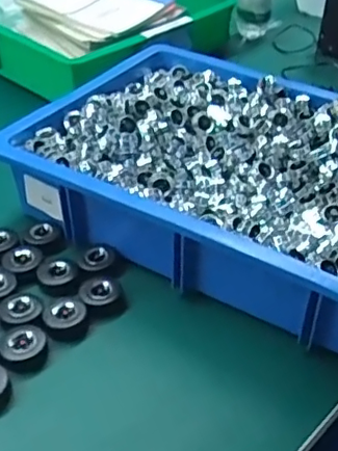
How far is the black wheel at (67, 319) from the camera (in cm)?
51.8
